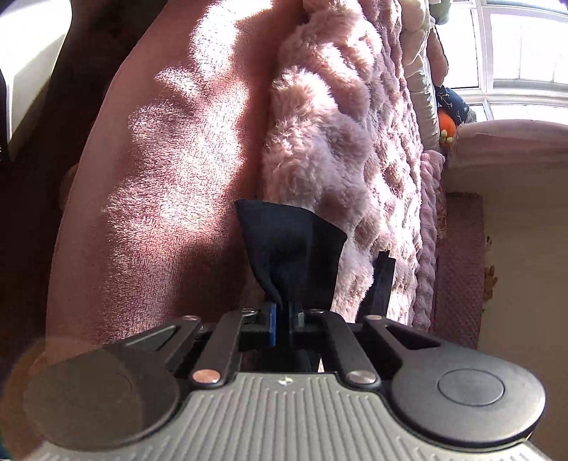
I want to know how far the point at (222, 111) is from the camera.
0.177 m
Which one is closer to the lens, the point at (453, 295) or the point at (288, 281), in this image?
the point at (288, 281)
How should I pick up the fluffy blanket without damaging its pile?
Grip a fold gently, without yanking.
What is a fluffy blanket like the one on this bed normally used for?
It is used to keep someone warm and cozy while resting or sleeping.
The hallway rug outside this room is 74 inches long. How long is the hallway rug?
74 inches
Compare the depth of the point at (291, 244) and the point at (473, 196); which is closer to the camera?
the point at (291, 244)
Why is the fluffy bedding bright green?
It isn't green; it's pink.
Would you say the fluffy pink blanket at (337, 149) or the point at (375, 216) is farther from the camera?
the point at (375, 216)
